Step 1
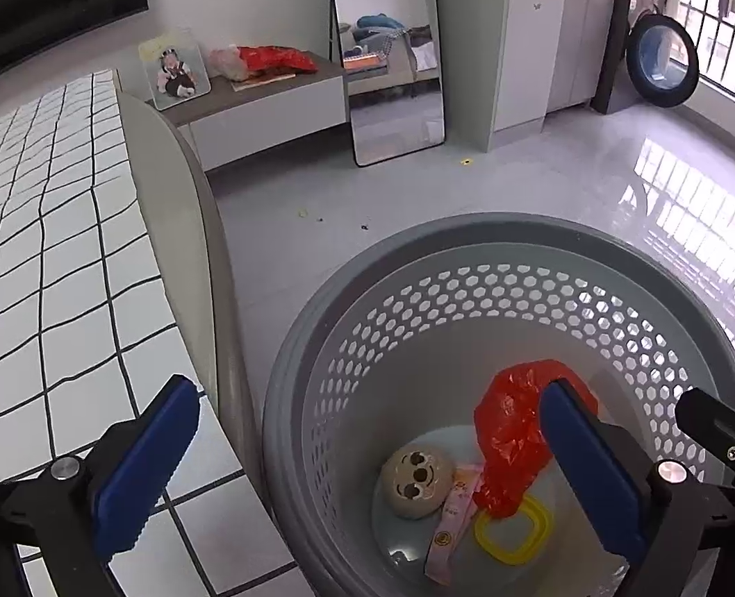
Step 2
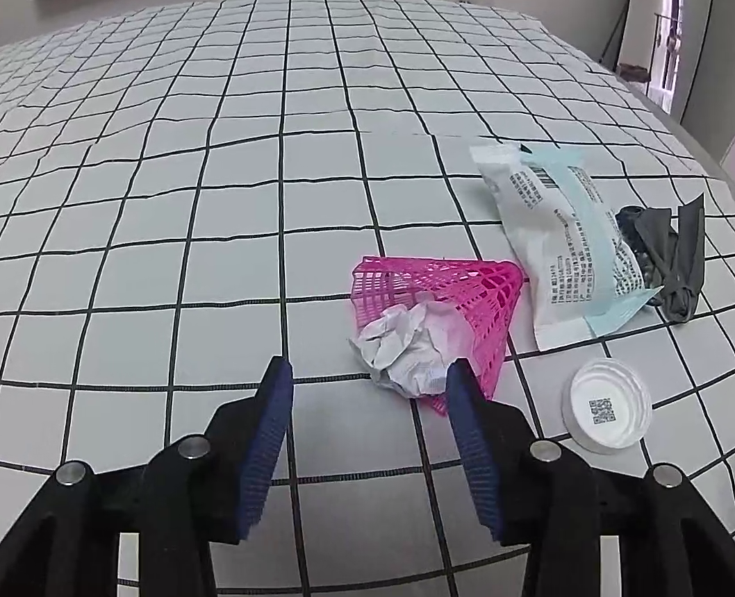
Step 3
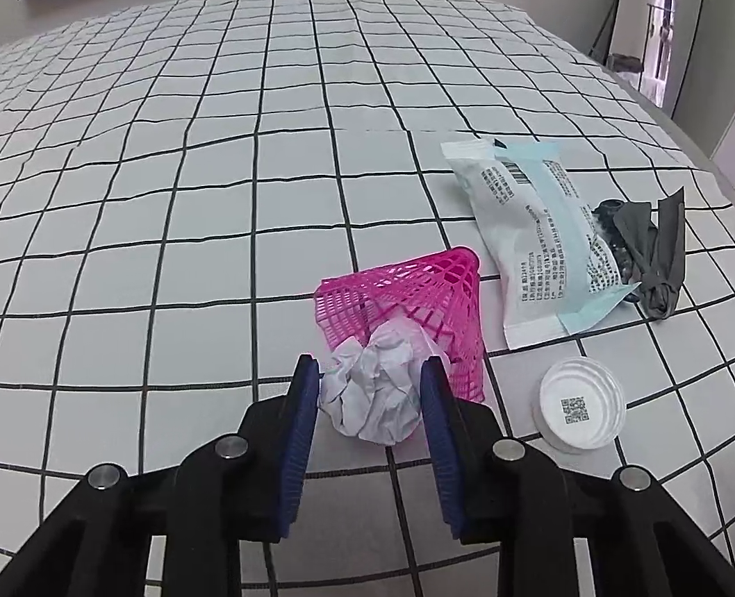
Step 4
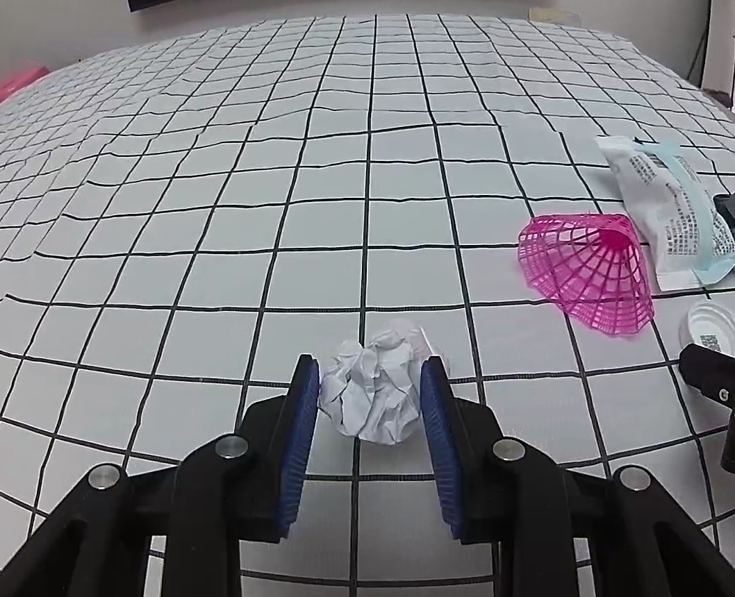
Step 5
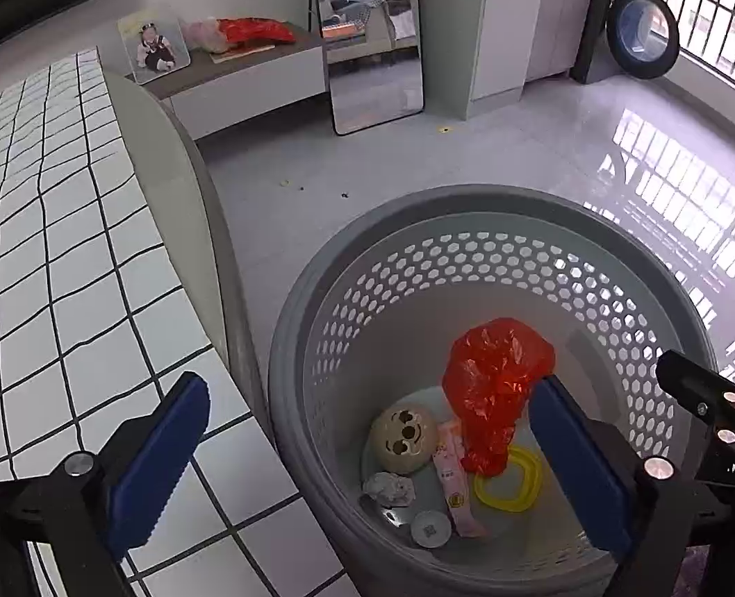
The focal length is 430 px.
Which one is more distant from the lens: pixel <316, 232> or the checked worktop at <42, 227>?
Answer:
Pixel <316, 232>.
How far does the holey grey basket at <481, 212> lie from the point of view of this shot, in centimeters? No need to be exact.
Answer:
29 cm.
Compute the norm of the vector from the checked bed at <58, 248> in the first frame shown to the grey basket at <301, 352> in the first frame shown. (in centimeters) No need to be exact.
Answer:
18 cm.
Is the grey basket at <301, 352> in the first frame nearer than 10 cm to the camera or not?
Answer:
No.
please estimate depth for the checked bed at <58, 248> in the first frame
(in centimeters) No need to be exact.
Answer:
22 cm.
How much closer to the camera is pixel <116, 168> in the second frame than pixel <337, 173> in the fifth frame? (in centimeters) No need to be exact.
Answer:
115 cm.
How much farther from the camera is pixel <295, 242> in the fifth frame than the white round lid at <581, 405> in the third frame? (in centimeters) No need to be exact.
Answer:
104 cm.
